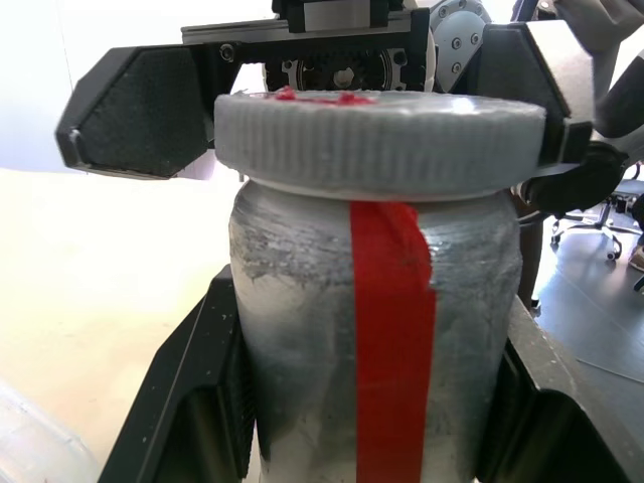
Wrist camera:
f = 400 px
Compare the depth of the spot at column 94, row 421 and the spot at column 571, row 58; which is closer to the camera? Return JSON. Answer: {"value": "spot at column 571, row 58"}
Which is the far one, the spot at column 475, row 414 or the spot at column 444, row 42? Return JSON. Answer: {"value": "spot at column 444, row 42"}
How far does the camera sit from the spot at column 427, row 67? Answer in cm. Return JSON. Answer: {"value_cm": 12.3}
How far back from the lens is the spot at column 465, row 411? Answer in cm. Return JSON. Answer: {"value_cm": 6.1}
Judge whether the spot at column 221, row 42 lies more than 20 centimeters away from the camera. Return JSON. Answer: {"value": false}
Report the point-to-point distance between the spot at column 221, row 42 and the spot at column 94, row 421. Answer in cm. Return JSON. Answer: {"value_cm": 19.4}
